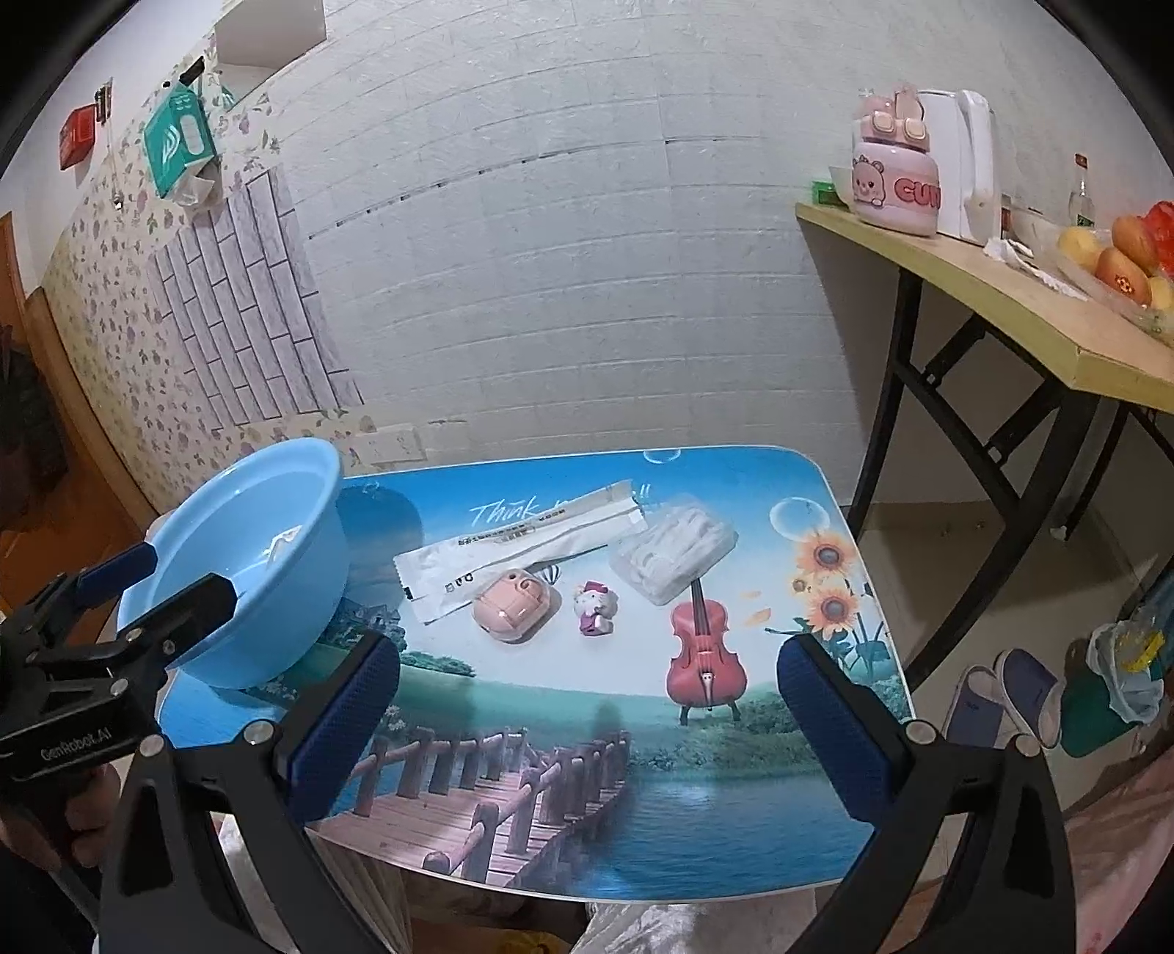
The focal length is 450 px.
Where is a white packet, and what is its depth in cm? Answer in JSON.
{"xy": [442, 577], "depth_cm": 30.5}
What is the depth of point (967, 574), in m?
0.82
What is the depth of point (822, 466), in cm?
88.5
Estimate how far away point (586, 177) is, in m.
0.57
